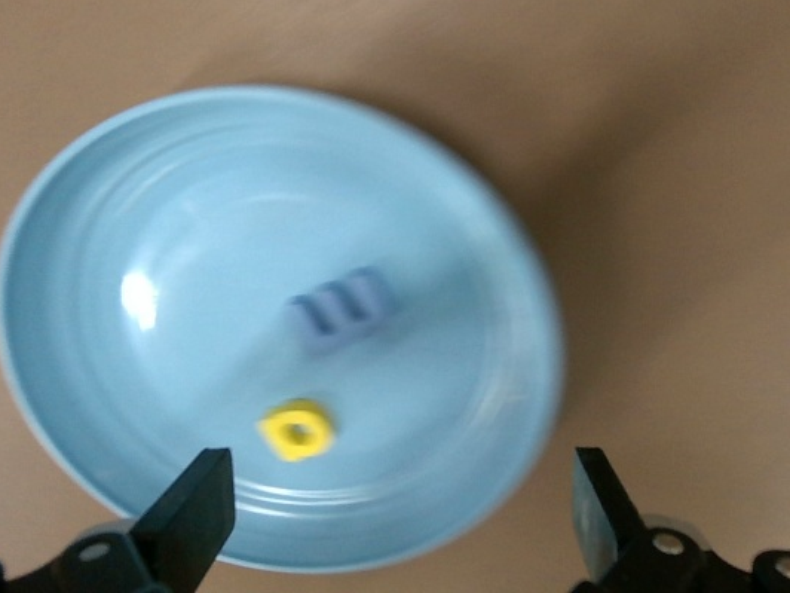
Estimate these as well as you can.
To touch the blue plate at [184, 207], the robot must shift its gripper 80 mm to the left, 71 mm up and 44 mm forward.
